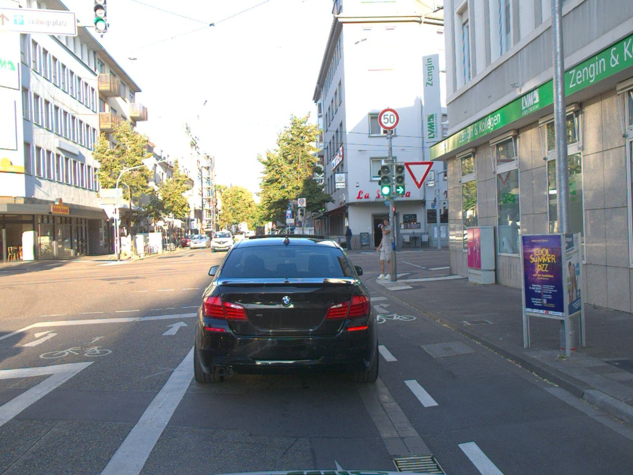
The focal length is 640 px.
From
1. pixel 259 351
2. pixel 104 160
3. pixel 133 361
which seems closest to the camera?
pixel 259 351

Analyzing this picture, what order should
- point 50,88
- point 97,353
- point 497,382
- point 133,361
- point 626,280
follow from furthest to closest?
point 50,88, point 626,280, point 97,353, point 133,361, point 497,382

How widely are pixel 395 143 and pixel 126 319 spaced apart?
123ft

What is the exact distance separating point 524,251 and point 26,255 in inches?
1424

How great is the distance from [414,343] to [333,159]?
49.8 meters

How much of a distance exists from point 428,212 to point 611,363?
4169 centimetres

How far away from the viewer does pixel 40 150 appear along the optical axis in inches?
1543

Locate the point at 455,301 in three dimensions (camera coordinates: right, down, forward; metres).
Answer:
(2.66, 1.17, 12.30)

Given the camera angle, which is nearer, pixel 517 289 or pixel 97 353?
pixel 97 353

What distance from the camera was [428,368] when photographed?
7070mm

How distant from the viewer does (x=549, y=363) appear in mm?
6546

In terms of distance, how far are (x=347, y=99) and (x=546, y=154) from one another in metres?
35.6

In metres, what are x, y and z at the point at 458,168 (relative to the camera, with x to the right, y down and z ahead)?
(3.95, -1.82, 17.85)

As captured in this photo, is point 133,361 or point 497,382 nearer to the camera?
point 497,382

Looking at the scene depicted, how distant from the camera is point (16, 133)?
35.6m

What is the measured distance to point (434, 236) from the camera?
47111 millimetres

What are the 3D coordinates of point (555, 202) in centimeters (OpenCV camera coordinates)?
(454, -65, 1225)

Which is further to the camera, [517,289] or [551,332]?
[517,289]

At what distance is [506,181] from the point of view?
17958 mm

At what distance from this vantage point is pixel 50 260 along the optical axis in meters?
40.2

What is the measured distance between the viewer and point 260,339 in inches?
233

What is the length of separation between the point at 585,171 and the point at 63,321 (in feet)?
30.6

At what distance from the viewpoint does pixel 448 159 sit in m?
19.3
